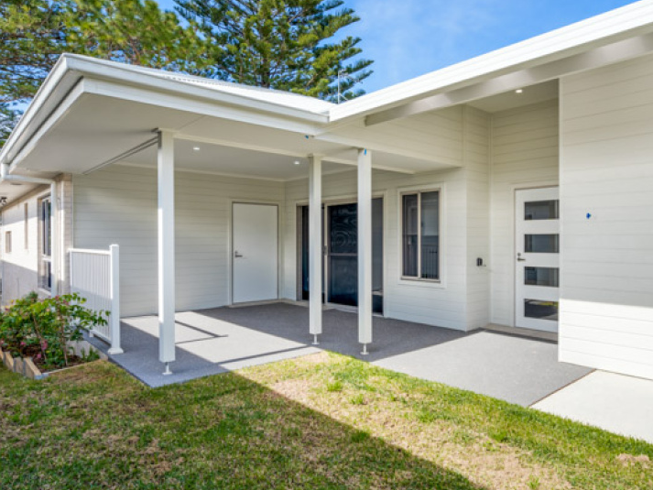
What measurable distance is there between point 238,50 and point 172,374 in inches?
448

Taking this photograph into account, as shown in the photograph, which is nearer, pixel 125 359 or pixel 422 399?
pixel 422 399

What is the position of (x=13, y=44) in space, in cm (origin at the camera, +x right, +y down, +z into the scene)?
(-807, -525, 1305)

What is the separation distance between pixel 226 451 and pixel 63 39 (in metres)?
14.1

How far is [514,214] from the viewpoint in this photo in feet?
20.2

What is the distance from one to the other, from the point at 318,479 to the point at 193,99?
3032 mm

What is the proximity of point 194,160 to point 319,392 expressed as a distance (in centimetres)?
440

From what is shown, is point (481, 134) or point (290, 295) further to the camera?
point (290, 295)

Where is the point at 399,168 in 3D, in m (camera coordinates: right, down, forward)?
(1.08, -1.11, 6.38)

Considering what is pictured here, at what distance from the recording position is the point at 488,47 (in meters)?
12.6

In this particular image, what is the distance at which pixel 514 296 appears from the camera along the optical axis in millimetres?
6144

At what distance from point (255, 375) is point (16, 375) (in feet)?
8.23

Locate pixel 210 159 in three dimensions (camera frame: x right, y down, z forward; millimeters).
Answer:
(-1631, -1229, 6788)

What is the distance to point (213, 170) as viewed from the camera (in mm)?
7956

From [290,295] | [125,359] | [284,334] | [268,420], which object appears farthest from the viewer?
[290,295]

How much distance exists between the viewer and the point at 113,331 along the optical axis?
5.21 metres

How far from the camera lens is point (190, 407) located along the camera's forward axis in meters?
3.61

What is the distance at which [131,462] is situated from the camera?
9.25 feet

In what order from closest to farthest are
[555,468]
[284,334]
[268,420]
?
[555,468] < [268,420] < [284,334]

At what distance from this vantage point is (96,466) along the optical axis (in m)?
2.80

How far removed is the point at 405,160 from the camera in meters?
5.80

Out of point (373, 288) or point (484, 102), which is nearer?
point (484, 102)

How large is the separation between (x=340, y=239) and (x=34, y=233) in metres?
5.51
